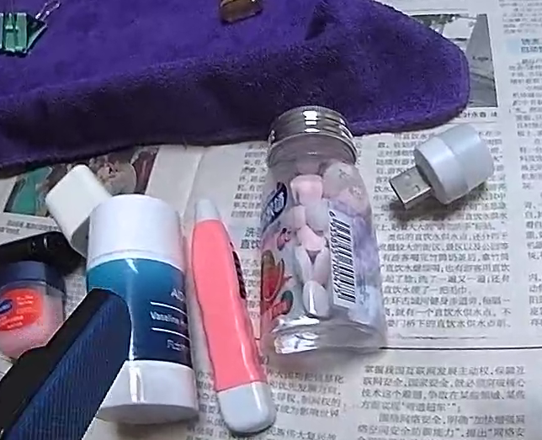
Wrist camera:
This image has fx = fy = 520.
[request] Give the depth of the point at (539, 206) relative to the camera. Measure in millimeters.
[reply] 165 millimeters, roughly.
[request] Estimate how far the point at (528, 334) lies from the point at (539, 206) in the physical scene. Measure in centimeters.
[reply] Best guess: 4.7 centimeters.
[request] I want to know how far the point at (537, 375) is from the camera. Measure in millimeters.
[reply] That's 141 millimeters.
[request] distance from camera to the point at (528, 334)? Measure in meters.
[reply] I'd say 0.148 meters.
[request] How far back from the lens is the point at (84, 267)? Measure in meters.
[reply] Close to 0.213 meters.
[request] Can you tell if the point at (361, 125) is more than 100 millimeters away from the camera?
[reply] Yes.
